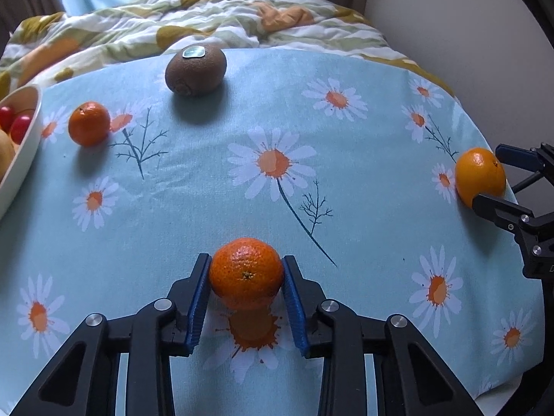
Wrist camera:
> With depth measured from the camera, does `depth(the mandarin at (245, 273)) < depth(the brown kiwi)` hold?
Yes.
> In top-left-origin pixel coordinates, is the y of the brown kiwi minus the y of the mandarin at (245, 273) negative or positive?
Negative.
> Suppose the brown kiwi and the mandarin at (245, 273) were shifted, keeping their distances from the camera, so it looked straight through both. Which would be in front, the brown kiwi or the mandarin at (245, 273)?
The mandarin.
